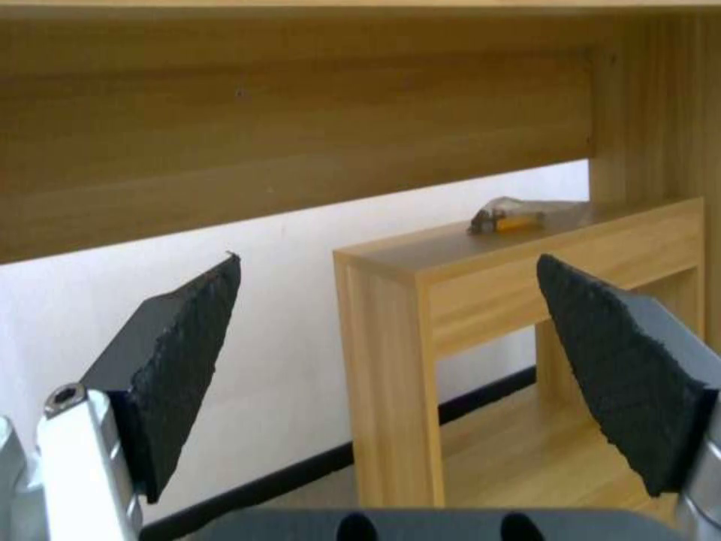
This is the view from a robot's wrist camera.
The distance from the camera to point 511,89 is 65 centimetres.
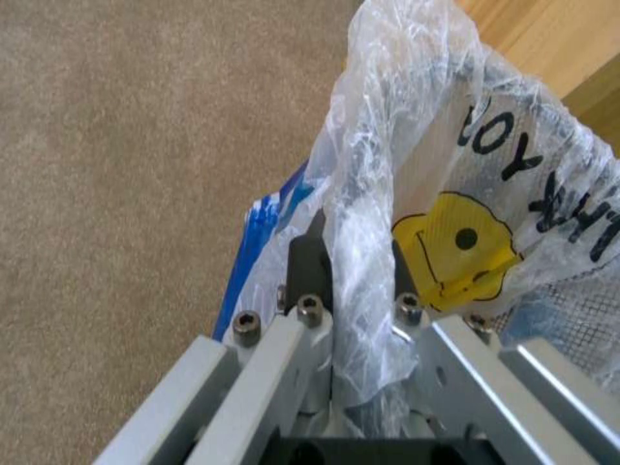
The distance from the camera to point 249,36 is 62 centimetres.
